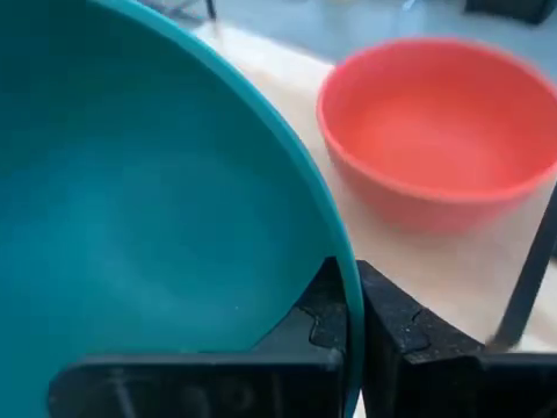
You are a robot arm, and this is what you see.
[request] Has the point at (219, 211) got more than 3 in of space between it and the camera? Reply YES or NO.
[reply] YES
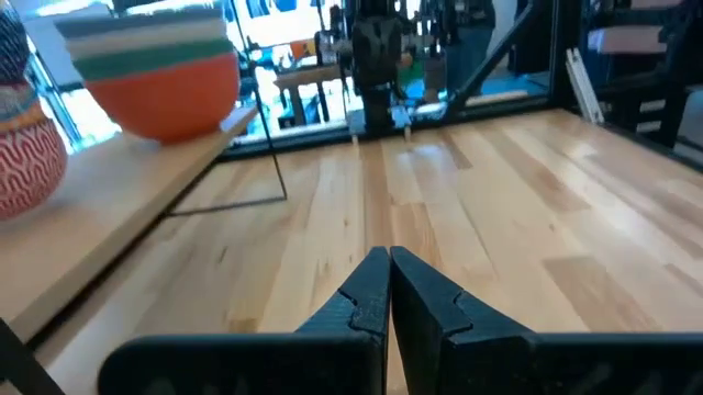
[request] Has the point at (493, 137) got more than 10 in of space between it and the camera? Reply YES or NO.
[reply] YES
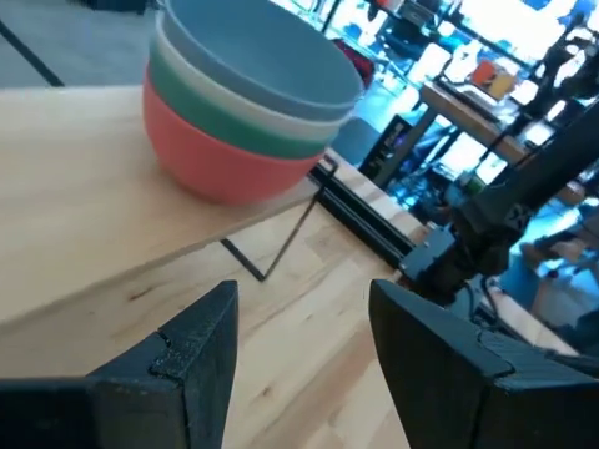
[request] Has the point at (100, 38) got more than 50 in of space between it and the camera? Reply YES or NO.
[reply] YES
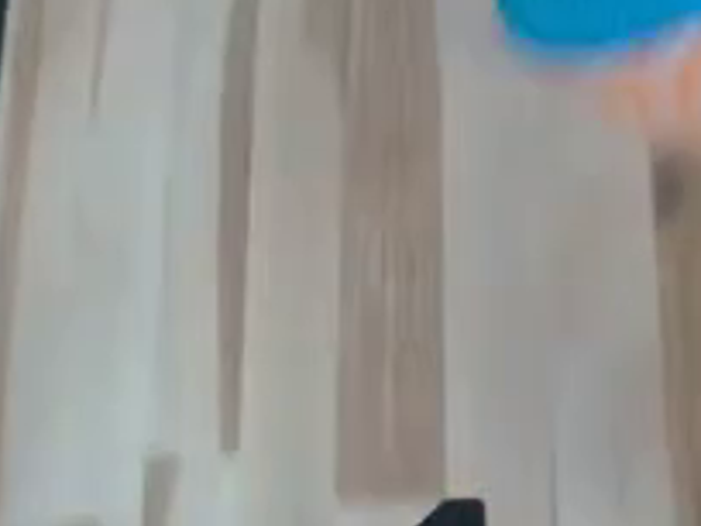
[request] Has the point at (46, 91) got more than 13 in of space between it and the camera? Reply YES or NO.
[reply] YES
